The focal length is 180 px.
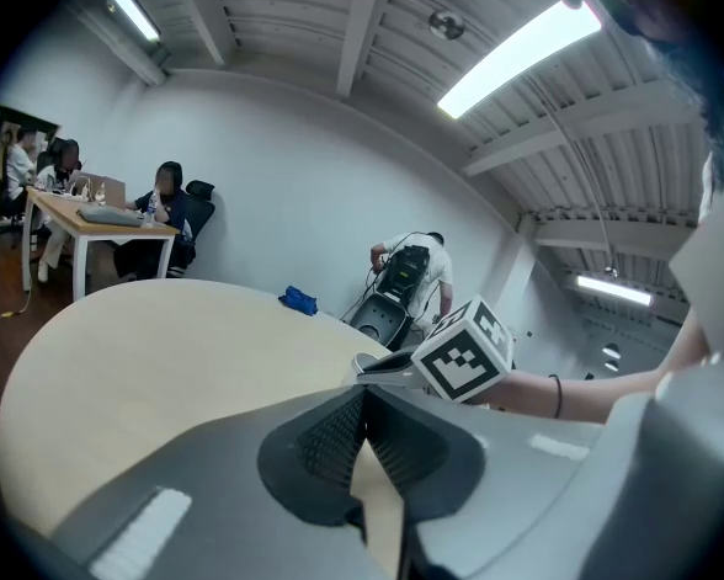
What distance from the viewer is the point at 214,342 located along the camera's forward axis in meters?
0.307

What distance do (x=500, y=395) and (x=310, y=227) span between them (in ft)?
5.924

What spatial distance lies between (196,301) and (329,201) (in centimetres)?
154.2

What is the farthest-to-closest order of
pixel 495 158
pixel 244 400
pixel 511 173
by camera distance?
pixel 511 173, pixel 495 158, pixel 244 400

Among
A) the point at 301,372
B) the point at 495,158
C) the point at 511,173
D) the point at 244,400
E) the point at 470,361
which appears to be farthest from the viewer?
the point at 511,173

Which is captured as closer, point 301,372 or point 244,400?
point 244,400

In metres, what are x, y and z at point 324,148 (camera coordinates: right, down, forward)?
(-0.365, -1.357, 1.537)

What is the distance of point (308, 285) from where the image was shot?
1.807m

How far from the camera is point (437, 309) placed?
85.14 inches

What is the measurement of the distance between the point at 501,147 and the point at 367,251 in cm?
163.7

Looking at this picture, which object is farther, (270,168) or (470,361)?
(270,168)

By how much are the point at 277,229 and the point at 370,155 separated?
1152 millimetres

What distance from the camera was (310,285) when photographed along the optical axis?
1.814 metres

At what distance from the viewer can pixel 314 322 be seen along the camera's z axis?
0.671 m

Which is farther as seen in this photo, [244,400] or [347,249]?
[347,249]

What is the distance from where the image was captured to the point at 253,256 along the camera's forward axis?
1.635 m

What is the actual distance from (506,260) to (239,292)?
283.5 cm

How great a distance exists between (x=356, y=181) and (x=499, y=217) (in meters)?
1.821

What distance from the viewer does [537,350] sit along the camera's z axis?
2808 mm

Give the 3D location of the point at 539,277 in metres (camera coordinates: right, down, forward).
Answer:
(3.010, -0.242, 2.418)

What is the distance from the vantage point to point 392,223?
1.833 metres

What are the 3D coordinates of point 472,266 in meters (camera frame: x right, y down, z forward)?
(1.376, -0.304, 2.115)

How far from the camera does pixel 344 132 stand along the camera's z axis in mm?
1529
